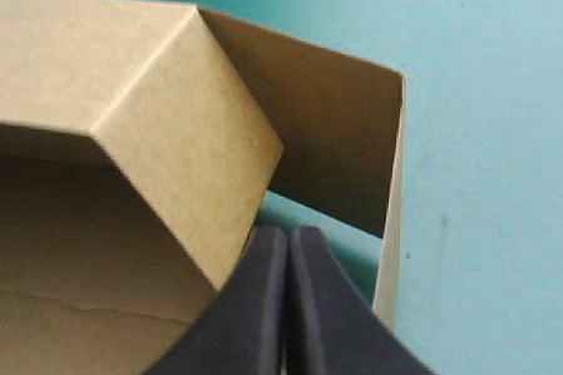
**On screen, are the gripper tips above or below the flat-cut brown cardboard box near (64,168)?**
Below

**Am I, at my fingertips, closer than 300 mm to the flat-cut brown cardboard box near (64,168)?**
No

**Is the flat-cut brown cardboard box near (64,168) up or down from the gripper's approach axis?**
Down

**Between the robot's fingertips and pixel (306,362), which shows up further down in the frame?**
Pixel (306,362)

